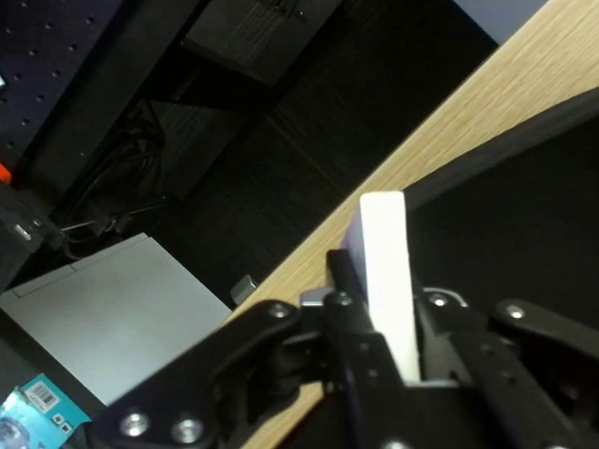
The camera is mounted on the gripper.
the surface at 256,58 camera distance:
1001 millimetres
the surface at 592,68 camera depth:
255 millimetres
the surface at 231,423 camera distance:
98 millimetres
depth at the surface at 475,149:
257 millimetres
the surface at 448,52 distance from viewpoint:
993 millimetres
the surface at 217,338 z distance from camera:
108 millimetres
